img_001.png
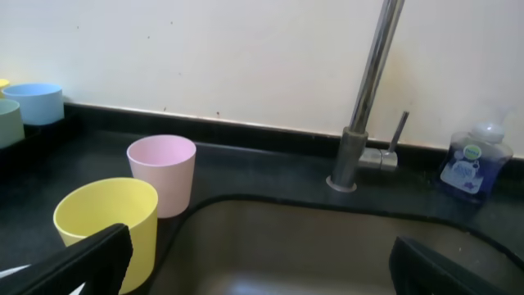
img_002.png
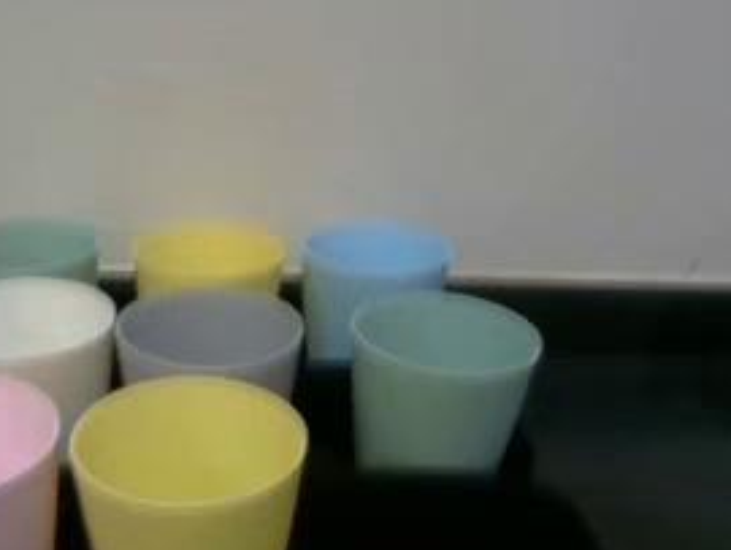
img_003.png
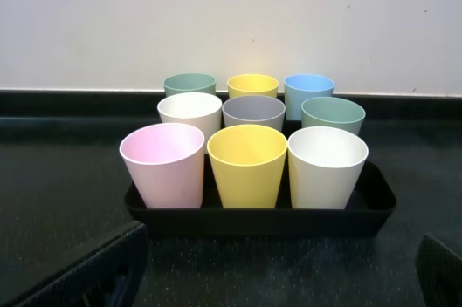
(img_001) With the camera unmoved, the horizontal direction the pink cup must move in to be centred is right.
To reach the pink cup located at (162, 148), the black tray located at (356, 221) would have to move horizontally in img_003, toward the left.
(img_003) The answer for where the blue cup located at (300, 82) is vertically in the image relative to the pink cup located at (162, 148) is up.
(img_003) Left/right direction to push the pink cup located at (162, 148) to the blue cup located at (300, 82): right.
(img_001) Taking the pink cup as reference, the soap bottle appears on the right side in the photo.
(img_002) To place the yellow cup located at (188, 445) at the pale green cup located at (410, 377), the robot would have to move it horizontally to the right in the image.
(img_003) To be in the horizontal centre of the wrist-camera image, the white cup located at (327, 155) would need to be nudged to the left.
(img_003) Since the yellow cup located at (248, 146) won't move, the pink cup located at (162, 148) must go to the right in the image to meet it.
